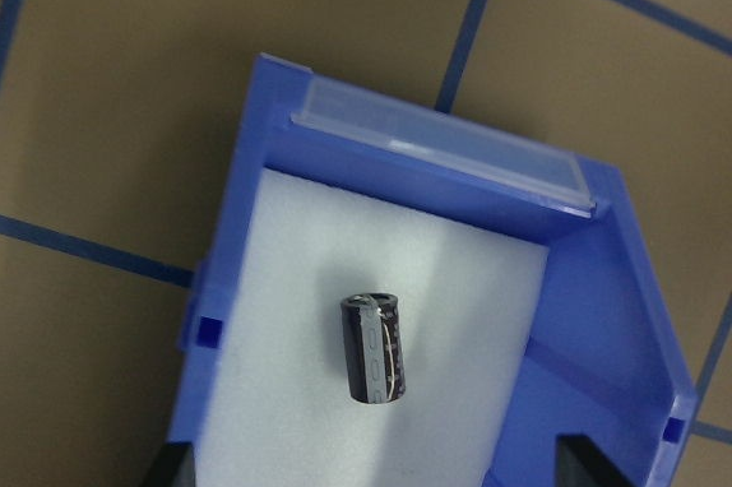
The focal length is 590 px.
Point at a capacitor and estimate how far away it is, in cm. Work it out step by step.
Pixel: (373, 351)
Endpoints: (368, 294), (378, 402)
Apparent size = √((378 − 368)² + (402 − 294)²) = 108 px
Actual size ≈ 5.6 cm
Depth = focal length × actual size ÷ apparent size = 590 × 5.6 ÷ 108 = 30.6 cm
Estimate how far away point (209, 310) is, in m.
0.215
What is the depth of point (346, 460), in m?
0.330
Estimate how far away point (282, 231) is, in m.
0.309
